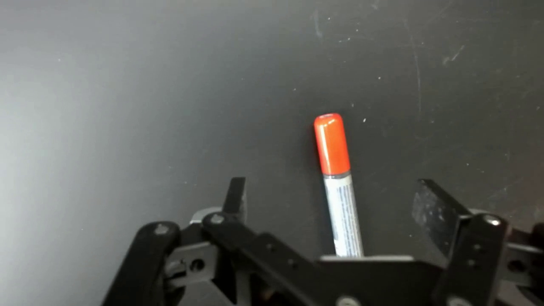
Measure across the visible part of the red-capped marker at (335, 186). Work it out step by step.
Physical size ≈ 1.7 cm
Edge pixels: (325, 188), (352, 184)
Size in pixels = √((352 − 325)² + (188 − 184)²) = 27 px
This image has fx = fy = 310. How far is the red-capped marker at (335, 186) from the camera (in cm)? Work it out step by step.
Distance = focal length × physical size ÷ size in pixels = 310 × 1.7 ÷ 27 = 19.5 cm
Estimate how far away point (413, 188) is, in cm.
22.3
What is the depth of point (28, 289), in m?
0.209
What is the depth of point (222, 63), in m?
0.190
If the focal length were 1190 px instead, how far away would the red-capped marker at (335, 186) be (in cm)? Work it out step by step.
Distance = focal length × physical size ÷ size in pixels = 1190 × 1.7 ÷ 27 = 74.9 cm
